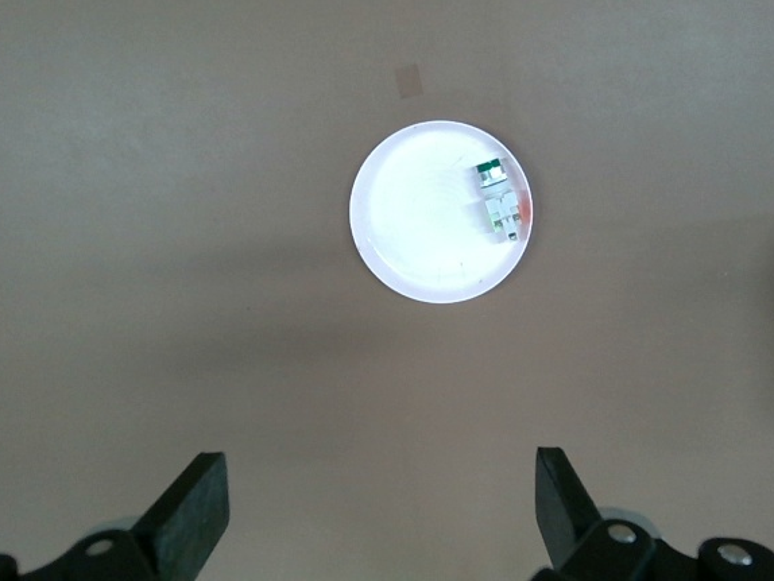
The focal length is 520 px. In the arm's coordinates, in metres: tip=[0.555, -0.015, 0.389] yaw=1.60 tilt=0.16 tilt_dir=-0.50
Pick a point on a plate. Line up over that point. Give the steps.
Plate: at (421, 227)
Where the gripper would land: (438, 238)
Gap right in the picture ≈ -0.019 m
Gap up in the picture ≈ 0.012 m
Picture right, in the arm's axes = (cos(yaw), sin(yaw)) = (cos(1.60), sin(1.60)) = (-0.029, 1.000)
Picture up, in the arm's axes = (-sin(yaw), cos(yaw)) = (-1.000, -0.029)
Move = gap right · picture right + gap up · picture up = -0.019 · (-0.029, 1.000) + 0.012 · (-1.000, -0.029) = (-0.011, -0.019) m
Goal = tip + move = (0.555, -0.015) + (-0.011, -0.019) = (0.544, -0.034) m
Length of the move = √((-0.011)² + (-0.019)²) = 0.022 m
Lined up before the move (within 0.02 m)? 0.022 ≥ 0.02, so no
